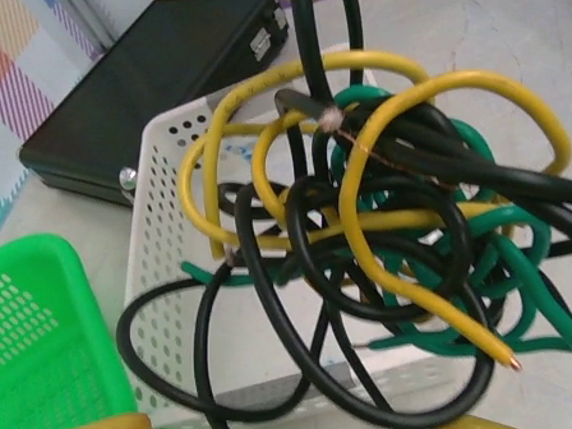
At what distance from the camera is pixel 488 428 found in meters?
0.081

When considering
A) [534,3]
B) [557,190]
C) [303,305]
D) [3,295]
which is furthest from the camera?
[534,3]

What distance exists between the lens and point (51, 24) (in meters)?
0.785

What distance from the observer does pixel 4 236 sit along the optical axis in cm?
59.9

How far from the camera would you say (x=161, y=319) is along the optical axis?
37.4 centimetres

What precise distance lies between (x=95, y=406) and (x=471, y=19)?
0.523m

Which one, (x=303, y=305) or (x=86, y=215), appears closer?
(x=303, y=305)

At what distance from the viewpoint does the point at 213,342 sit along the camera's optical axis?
0.398 meters

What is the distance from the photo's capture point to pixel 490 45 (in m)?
0.505

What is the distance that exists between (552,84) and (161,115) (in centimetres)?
35.1

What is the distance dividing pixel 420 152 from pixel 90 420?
395 mm

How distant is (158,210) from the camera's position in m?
0.436

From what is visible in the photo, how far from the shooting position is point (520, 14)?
1.699 ft

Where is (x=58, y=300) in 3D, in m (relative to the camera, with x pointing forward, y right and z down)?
(0.437, -0.201, 0.076)

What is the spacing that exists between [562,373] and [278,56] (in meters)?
0.468

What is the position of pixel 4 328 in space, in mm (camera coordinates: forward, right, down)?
(434, -249, 101)

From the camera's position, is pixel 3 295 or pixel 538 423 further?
pixel 3 295

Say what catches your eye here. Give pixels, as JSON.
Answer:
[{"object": "cables", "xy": [396, 213]}]
